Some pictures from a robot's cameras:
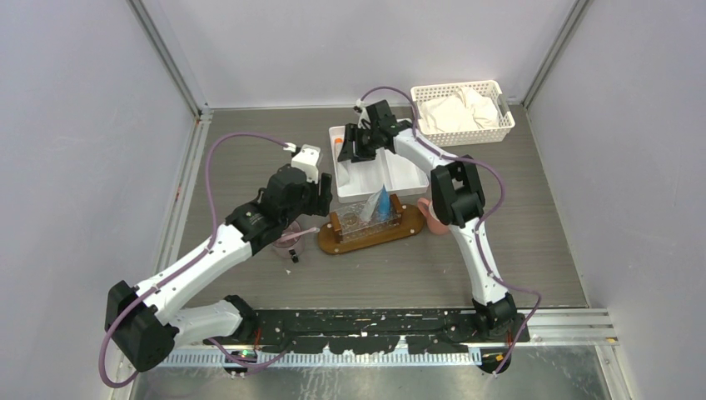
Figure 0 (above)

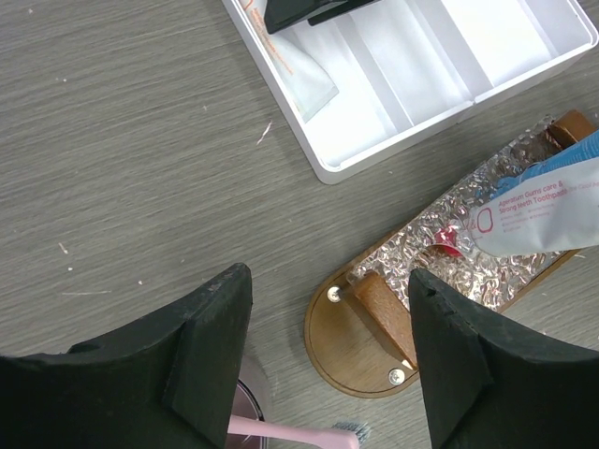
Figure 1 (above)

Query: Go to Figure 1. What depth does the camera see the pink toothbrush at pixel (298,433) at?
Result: 0.203 m
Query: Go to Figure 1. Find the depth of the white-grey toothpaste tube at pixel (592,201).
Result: 0.166 m
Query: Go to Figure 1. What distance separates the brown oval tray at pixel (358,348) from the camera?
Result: 0.298 m
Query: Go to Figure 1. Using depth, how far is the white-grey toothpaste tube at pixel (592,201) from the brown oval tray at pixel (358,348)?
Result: 0.188 m
